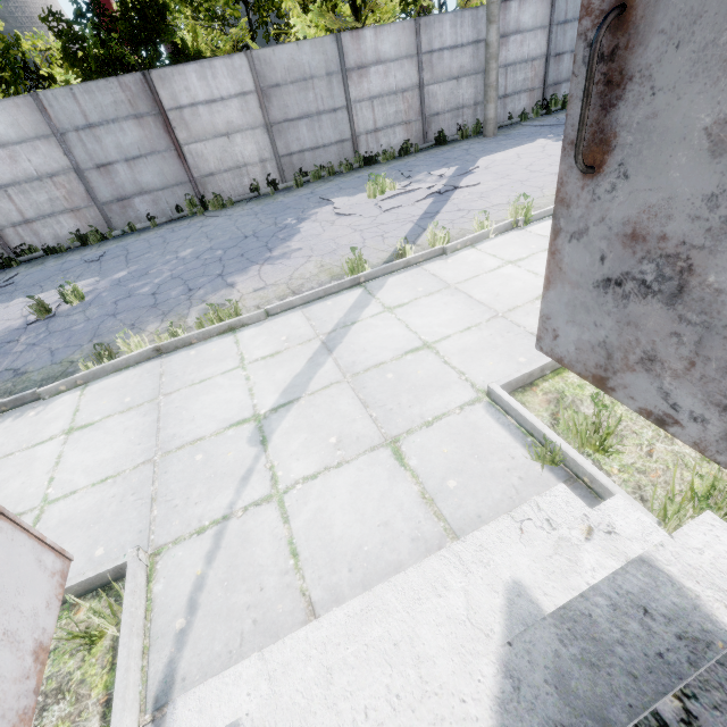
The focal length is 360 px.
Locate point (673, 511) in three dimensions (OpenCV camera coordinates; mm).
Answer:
(1818, 871, 2135)

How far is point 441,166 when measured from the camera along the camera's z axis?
11.0 meters

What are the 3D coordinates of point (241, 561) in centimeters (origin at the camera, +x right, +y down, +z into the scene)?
(-85, 138, 253)

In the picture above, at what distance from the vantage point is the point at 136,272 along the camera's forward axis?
8.20 m

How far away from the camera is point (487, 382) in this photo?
348cm

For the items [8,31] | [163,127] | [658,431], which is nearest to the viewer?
[658,431]

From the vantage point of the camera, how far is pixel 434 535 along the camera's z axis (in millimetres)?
2438

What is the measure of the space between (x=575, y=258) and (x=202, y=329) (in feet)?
15.6

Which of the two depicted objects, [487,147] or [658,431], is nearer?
[658,431]

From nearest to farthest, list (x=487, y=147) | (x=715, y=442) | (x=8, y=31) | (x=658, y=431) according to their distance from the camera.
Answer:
(x=715, y=442) < (x=658, y=431) < (x=487, y=147) < (x=8, y=31)

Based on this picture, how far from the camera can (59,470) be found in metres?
3.58

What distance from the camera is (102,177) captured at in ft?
36.1

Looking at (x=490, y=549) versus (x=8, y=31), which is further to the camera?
(x=8, y=31)

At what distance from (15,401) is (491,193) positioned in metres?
9.06

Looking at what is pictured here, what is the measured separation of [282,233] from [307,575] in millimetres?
7739

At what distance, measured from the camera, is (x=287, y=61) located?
36.8 feet

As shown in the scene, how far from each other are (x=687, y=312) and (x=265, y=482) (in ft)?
9.42

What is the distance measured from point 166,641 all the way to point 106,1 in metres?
121

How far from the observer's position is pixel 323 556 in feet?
8.08

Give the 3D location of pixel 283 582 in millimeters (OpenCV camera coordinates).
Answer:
(-524, 1430, 2377)

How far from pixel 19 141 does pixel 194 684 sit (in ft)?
46.2

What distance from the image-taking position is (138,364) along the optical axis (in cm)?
495

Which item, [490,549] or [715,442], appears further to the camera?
[490,549]
